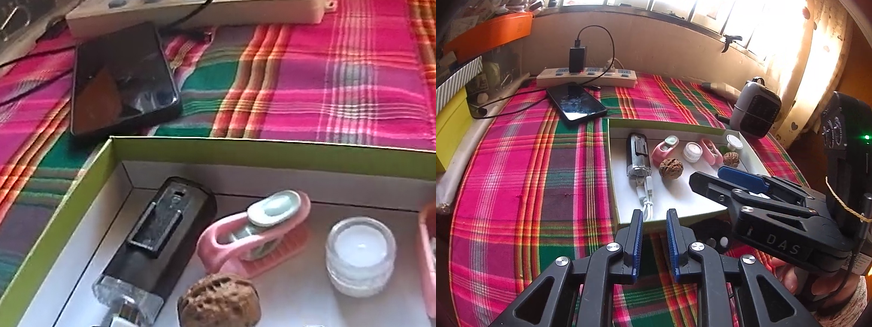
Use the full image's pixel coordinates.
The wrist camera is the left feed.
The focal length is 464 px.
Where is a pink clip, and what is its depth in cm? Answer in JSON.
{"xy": [254, 234], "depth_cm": 18.3}
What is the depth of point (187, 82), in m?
0.314
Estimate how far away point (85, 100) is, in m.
0.314
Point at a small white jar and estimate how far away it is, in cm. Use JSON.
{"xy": [360, 256], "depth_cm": 16.5}
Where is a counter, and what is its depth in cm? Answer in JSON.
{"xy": [356, 79], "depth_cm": 27.1}
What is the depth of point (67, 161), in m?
0.284
